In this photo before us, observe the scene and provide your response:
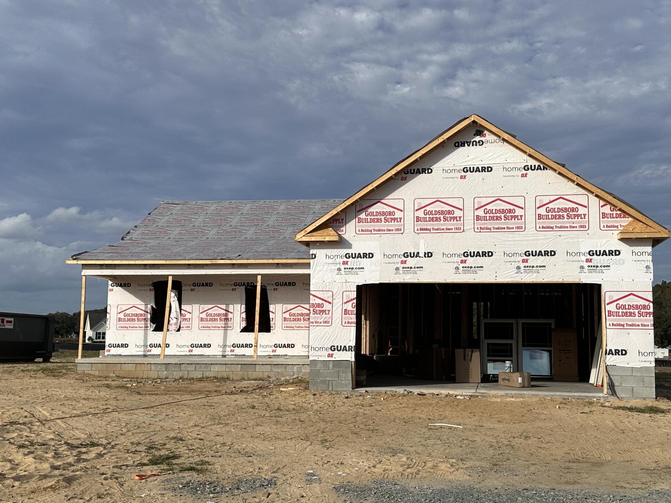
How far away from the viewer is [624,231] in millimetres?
16397

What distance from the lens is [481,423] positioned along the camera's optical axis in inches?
507

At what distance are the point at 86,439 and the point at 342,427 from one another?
4.48 meters

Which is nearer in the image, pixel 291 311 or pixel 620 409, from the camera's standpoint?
pixel 620 409

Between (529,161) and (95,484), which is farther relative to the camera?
(529,161)

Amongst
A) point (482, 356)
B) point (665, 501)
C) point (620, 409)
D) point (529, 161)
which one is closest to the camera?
point (665, 501)

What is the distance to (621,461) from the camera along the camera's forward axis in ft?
29.7

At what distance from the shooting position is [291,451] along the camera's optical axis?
381 inches

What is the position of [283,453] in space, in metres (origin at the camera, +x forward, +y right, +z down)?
(9.51, -0.77, 2.99)

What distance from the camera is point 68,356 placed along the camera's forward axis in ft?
117

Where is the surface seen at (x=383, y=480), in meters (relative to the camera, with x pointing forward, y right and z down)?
(7.81, 0.60, 2.82)

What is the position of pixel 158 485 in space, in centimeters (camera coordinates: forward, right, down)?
(749, -203, 270)

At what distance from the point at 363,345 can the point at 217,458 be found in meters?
14.2

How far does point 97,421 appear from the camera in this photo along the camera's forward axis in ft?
40.4

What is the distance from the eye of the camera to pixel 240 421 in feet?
41.7

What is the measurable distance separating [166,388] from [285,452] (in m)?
10.5

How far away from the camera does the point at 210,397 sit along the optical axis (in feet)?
55.0

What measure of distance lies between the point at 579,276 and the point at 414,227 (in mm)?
4695

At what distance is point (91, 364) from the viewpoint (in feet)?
76.1

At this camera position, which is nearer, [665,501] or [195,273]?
[665,501]

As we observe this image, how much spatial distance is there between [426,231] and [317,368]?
16.1 feet

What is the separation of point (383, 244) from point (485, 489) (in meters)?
11.2

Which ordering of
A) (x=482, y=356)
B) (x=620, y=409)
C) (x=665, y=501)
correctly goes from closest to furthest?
(x=665, y=501) → (x=620, y=409) → (x=482, y=356)
